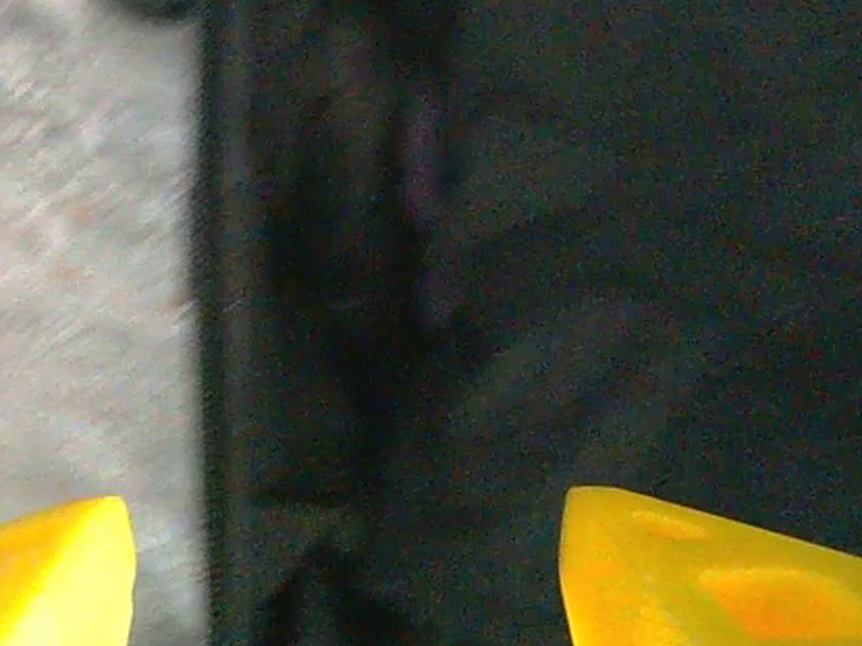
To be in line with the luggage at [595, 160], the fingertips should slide 2.5 in to the right.
